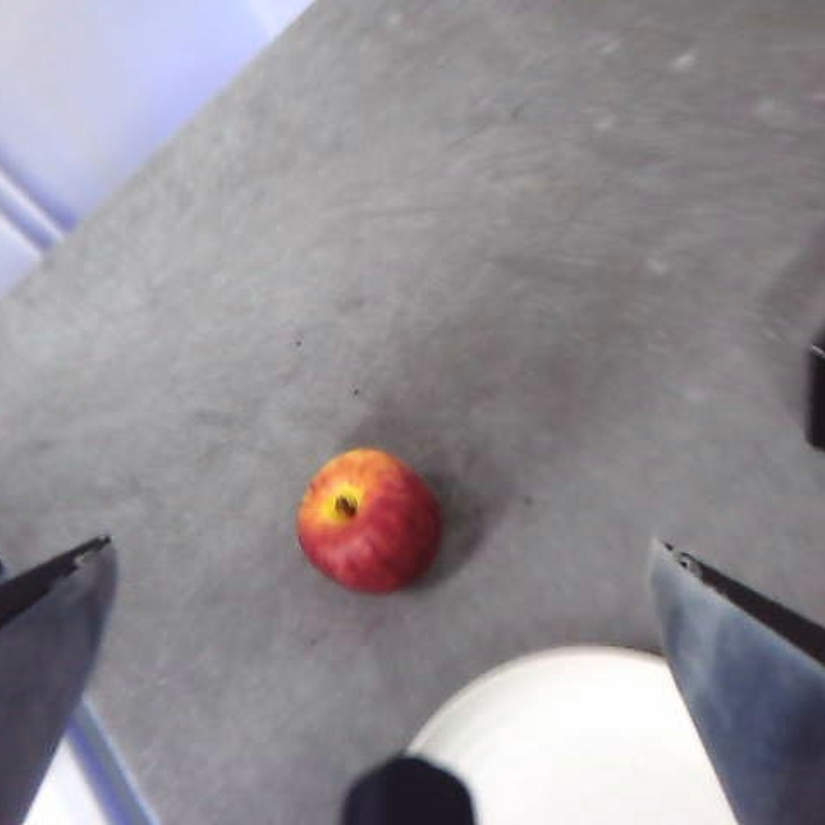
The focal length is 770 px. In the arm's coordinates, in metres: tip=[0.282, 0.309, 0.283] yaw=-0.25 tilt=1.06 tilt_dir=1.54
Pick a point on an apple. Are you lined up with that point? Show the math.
Apple: at (370, 514)
Where the gripper would land if lowered straight down: (614, 820)
Offset right in the picture ≈ -0.086 m
Offset up in the picture ≈ 0.127 m
Picture right, in the arm's axes = (cos(yaw), sin(yaw)) = (cos(-0.25), sin(-0.25)) = (0.969, -0.247)
Picture up, in the arm's axes = (-sin(yaw), cos(yaw)) = (0.247, 0.969)
Move = offset right * picture right + offset up * picture up = -0.086 * (0.969, -0.247) + 0.127 * (0.247, 0.969) = (-0.052, 0.144) m
New position = tip + move = (0.282, 0.309) + (-0.052, 0.144) = (0.230, 0.453) m
Distance to move = sqrt((-0.052)^2 + 0.144^2) = 0.153 m
Lined up (within 0.02 m)? 0.153 >= 0.02, so no
